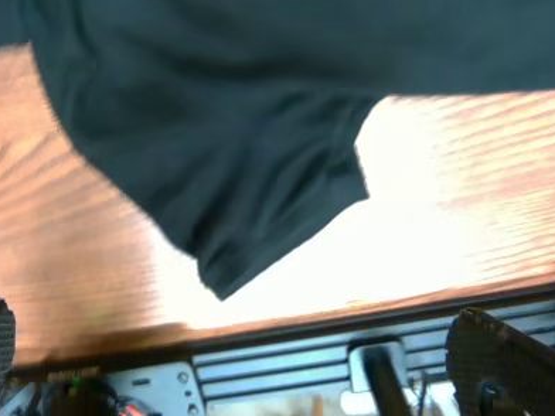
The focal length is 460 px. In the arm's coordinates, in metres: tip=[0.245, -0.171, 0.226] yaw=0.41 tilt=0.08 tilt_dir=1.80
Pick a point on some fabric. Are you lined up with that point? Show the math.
Fabric: at (227, 24)
Where the gripper would land: (229, 91)
Error right in the image ≈ -0.001 m
Error up in the image ≈ 0.042 m
Image right, in the arm's axes = (cos(yaw), sin(yaw)) = (cos(0.41), sin(0.41)) = (0.917, 0.399)
Image up, in the arm's axes = (-sin(yaw), cos(yaw)) = (-0.399, 0.917)
Move = error right * image right + error up * image up = -0.001 * (0.917, 0.399) + 0.042 * (-0.399, 0.917) = (-0.018, 0.038) m
New position = tip + move = (0.245, -0.171) + (-0.018, 0.038) = (0.227, -0.133) m
Distance to move = sqrt((-0.018)^2 + 0.038^2) = 0.042 m
Lined up (within 0.02 m)? 0.042 >= 0.02, so no
